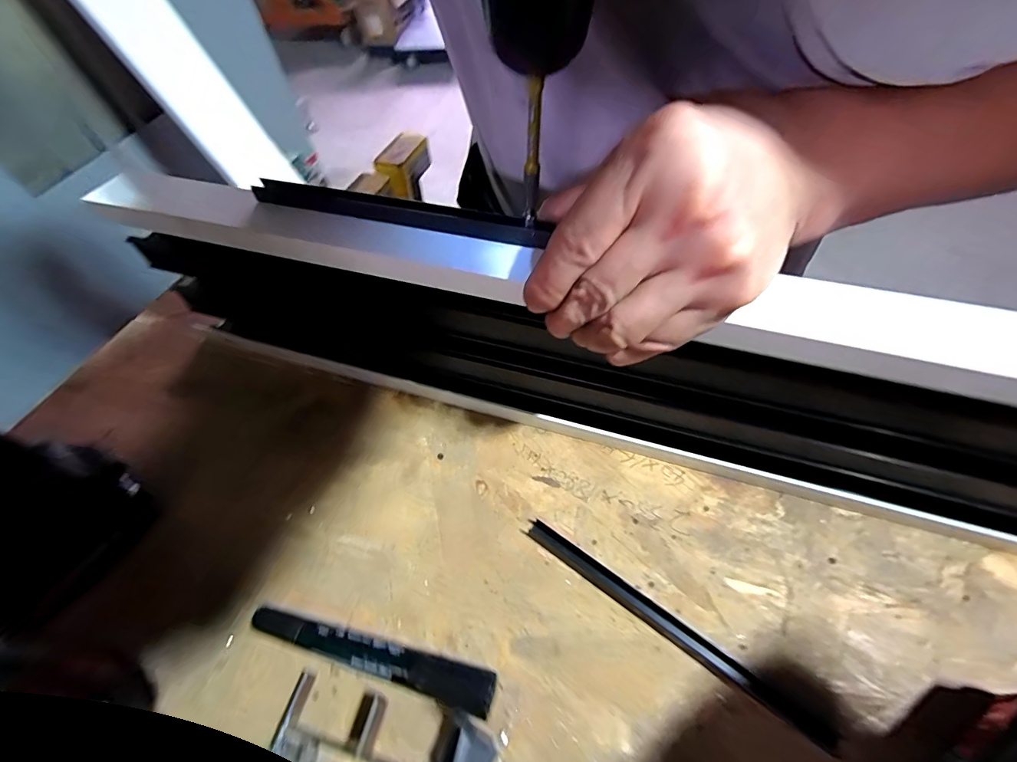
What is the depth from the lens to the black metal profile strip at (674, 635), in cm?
23.9
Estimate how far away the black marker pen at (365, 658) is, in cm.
23.6
